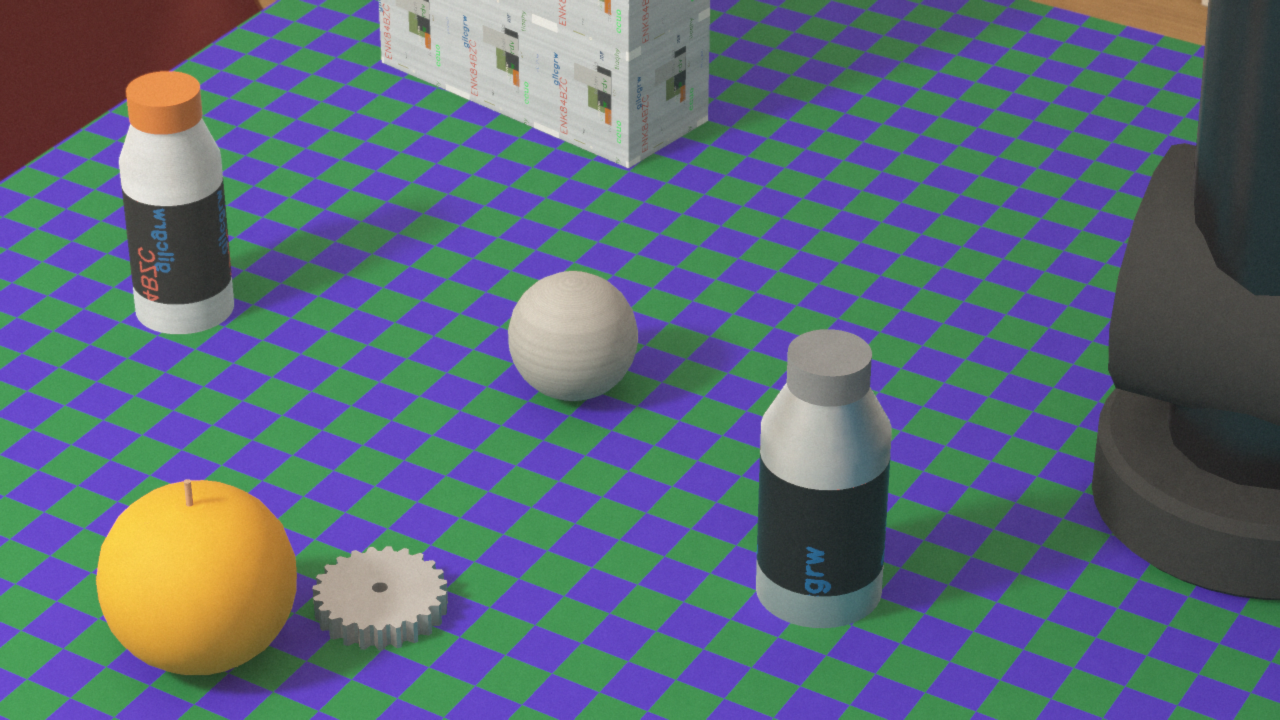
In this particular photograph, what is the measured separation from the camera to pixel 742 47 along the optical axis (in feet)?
4.805

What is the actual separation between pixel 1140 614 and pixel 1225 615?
0.104ft

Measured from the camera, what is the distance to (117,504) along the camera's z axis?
115.0cm

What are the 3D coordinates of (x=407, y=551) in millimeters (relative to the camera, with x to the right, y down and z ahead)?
(-88, 72, 1111)

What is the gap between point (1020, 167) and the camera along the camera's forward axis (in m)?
1.368

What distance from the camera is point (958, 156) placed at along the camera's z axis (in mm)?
1376

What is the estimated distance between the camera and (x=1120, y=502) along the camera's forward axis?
111.9cm

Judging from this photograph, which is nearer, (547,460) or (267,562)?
(267,562)

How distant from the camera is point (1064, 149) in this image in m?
1.382

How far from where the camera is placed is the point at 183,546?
3.373 feet

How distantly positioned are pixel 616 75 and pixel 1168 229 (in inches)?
13.80

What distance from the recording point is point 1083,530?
1138 mm

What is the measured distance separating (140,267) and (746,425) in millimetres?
265

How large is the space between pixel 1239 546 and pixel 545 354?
11.18 inches

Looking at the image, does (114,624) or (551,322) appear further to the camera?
(551,322)

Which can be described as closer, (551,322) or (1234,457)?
(1234,457)

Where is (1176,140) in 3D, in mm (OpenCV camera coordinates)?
(253, -104, 1389)
